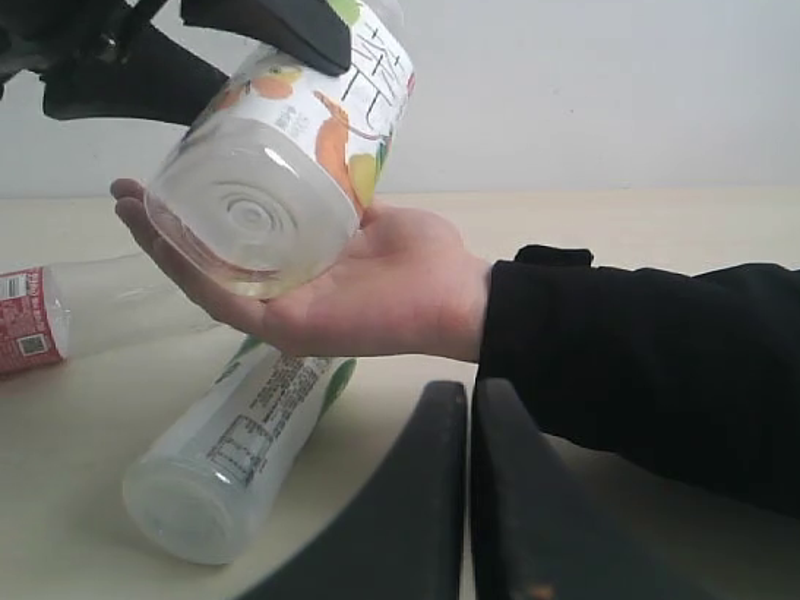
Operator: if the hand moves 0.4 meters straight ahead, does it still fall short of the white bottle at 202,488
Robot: Nope.
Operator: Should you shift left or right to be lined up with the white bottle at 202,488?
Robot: Left.
